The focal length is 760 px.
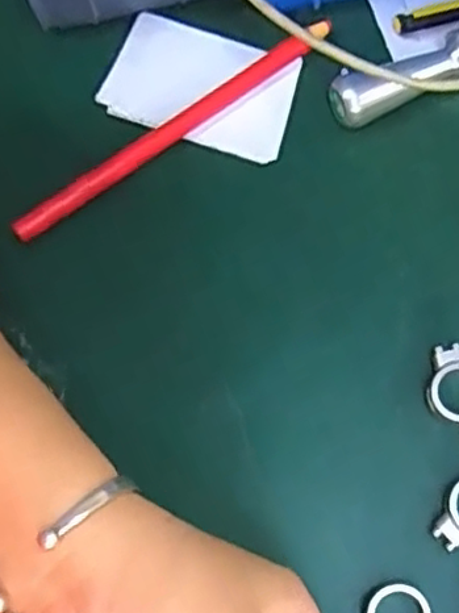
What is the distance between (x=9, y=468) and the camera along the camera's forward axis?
24.1 centimetres

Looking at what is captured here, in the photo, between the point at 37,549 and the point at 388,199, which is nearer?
the point at 37,549

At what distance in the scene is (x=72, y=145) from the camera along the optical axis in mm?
364

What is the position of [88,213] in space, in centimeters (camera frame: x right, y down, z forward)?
(-6.0, -3.9, 35.5)

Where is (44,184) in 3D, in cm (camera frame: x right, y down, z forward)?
(-7.8, -5.1, 35.5)

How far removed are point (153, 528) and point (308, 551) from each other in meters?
0.093

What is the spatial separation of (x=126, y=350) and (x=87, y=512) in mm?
109

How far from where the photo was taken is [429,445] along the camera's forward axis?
0.305 metres

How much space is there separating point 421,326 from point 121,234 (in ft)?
0.452

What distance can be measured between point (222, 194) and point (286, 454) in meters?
0.122

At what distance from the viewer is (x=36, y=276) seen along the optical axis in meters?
0.345

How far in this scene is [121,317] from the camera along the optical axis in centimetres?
33.9

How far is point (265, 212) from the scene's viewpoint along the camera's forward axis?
35.1 cm

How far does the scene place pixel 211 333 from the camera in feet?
1.095

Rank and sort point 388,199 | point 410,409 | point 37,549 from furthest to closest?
1. point 388,199
2. point 410,409
3. point 37,549

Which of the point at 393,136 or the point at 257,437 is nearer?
the point at 257,437

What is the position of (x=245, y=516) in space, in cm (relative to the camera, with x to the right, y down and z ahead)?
(0.6, 8.7, 30.8)

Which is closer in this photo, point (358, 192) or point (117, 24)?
point (358, 192)

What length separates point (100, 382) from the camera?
0.328 metres

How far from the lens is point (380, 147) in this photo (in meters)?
0.352

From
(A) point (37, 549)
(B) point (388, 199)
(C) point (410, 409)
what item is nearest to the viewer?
(A) point (37, 549)

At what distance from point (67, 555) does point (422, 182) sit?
221mm

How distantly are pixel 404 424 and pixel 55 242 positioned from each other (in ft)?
0.559
